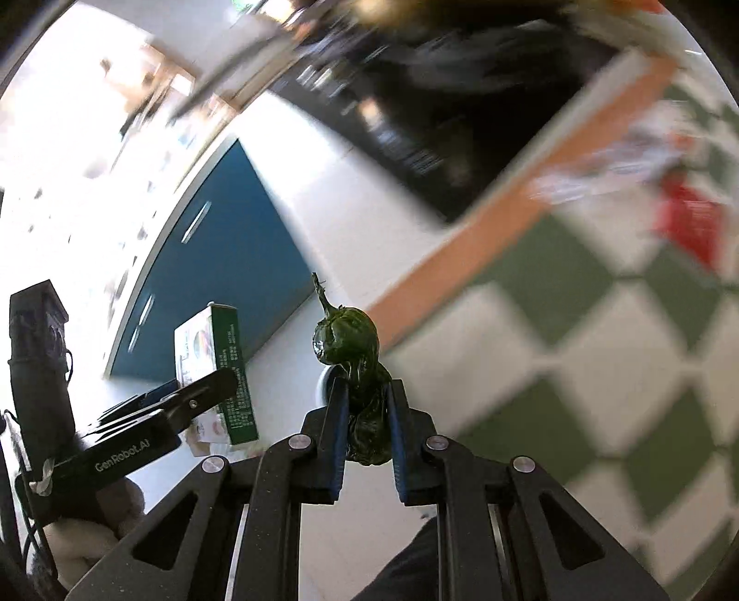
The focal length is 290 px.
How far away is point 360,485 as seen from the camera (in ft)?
2.892

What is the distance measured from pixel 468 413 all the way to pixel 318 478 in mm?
104

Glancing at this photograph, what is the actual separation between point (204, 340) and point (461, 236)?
7.17 inches

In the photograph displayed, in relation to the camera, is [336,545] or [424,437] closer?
[424,437]

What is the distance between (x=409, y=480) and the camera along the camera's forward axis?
0.211 feet

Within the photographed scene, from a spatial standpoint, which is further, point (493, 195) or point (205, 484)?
point (493, 195)

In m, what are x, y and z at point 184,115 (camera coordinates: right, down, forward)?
(-0.496, -0.523, 0.511)

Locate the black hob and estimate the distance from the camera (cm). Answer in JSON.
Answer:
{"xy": [439, 116], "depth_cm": 20.7}

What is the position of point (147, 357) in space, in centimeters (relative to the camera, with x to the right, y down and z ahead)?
(-96.7, 19.8, 95.6)

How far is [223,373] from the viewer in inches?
6.19

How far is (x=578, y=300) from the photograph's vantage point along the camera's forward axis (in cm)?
12.6

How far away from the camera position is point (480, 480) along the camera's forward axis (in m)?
0.058

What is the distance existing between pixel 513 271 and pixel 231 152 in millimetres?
766

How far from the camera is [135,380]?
1000 mm

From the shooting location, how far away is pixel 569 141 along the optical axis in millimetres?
142

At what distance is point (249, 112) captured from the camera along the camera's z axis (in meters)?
0.494

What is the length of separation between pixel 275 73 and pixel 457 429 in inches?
31.79

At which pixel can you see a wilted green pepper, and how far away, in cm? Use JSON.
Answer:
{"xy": [353, 361], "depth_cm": 11.5}

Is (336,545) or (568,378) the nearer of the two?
(568,378)
